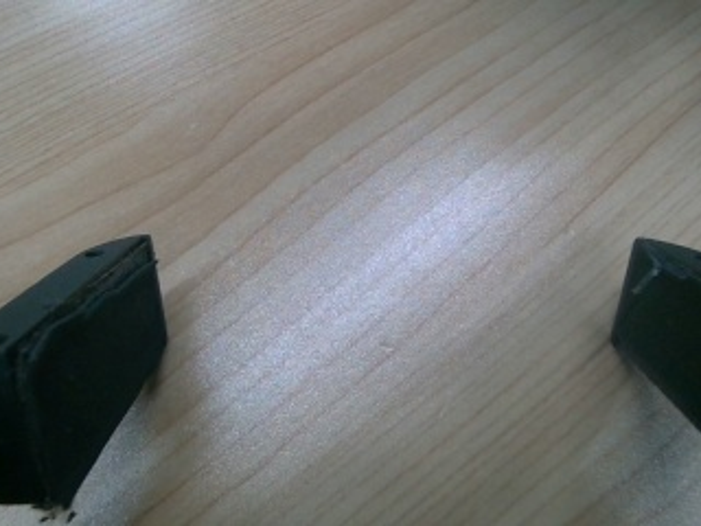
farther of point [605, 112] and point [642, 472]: Point [605, 112].
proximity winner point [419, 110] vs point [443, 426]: Point [443, 426].
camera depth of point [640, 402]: 9.3 centimeters.
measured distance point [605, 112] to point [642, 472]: 8.5 centimeters.
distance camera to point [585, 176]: 11.3 centimeters.
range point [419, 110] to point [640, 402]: 8.2 centimeters.
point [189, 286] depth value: 10.2 centimeters.
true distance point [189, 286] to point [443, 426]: 5.9 centimeters.
